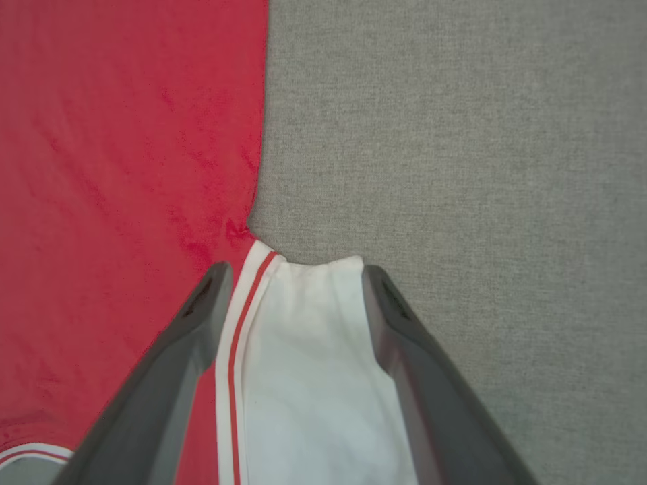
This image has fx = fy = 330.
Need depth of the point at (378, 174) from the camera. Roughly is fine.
18 cm.
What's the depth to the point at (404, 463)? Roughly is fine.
17 cm.
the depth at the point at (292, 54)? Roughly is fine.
20 cm.
